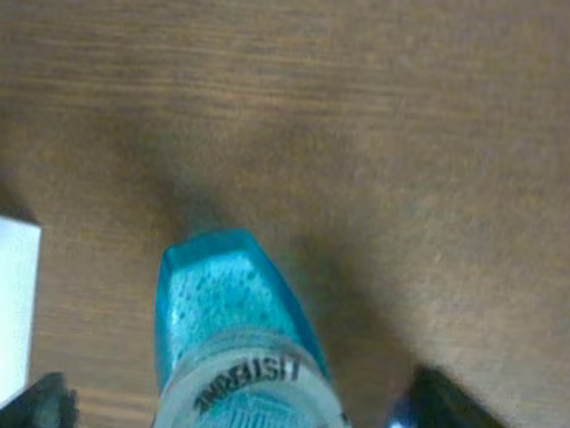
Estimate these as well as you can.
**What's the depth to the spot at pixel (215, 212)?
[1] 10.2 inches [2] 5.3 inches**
[1]

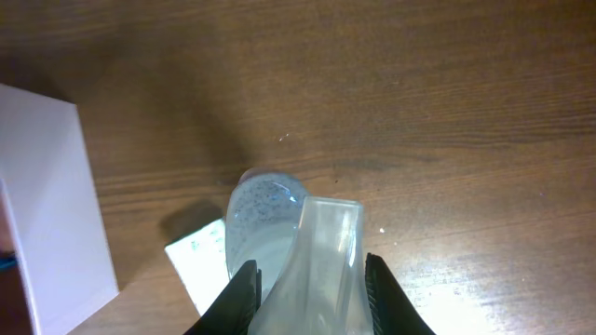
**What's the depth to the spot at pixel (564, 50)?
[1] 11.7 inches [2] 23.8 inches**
[1]

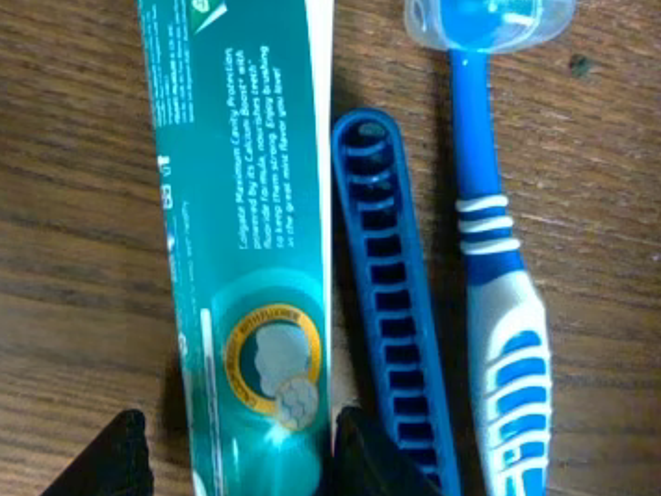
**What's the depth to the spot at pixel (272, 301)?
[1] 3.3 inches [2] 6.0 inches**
[1]

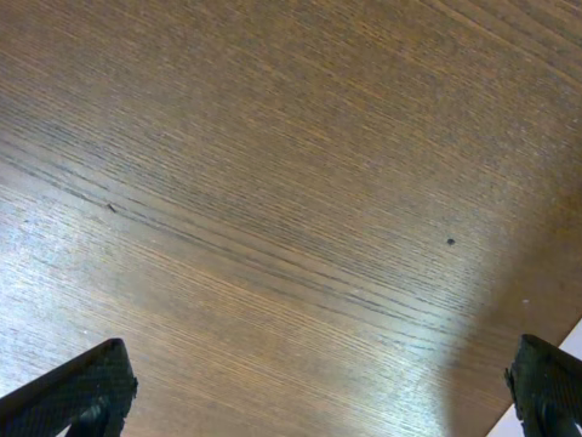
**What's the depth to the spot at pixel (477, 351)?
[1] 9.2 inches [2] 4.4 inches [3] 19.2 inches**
[1]

